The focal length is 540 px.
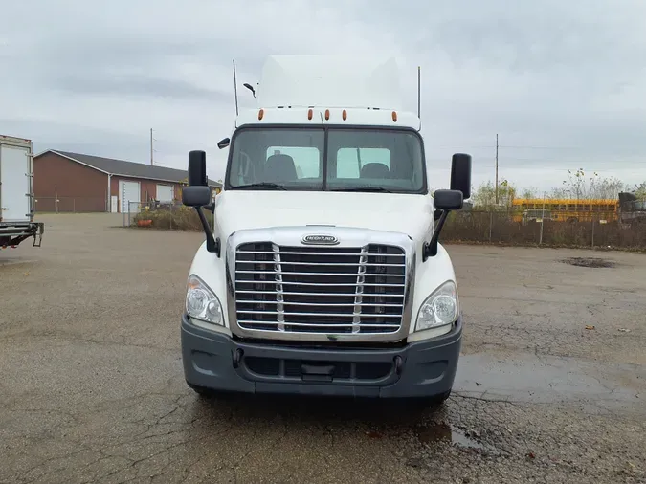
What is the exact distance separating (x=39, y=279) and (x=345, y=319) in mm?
9165

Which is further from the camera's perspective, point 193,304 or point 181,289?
point 181,289

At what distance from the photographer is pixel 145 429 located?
4.02 meters

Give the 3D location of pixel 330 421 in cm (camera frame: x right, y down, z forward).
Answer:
(6, 140, 423)

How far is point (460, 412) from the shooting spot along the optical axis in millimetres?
4469

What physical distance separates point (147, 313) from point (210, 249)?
4.13 m

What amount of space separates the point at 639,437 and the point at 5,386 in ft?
17.2

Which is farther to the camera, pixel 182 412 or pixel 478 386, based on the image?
pixel 478 386

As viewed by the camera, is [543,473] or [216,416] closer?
[543,473]

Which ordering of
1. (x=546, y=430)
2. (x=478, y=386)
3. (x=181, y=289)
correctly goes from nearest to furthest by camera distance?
(x=546, y=430) < (x=478, y=386) < (x=181, y=289)

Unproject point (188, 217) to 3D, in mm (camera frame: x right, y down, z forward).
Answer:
(-7305, -1321, 29438)

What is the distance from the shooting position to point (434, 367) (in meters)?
3.83

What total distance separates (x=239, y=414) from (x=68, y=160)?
53549mm

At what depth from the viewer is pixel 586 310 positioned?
8.94m

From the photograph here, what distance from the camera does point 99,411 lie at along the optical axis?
434 cm

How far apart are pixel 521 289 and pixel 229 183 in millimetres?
7785

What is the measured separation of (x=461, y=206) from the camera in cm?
459

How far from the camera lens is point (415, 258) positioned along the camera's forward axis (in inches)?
154

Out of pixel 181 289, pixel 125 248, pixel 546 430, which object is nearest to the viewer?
pixel 546 430

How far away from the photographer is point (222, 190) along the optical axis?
532 cm

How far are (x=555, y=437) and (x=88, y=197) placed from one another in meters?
52.8

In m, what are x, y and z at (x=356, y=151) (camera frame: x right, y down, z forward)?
(0.33, -0.89, 5.32)

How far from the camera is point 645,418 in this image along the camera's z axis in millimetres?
4418
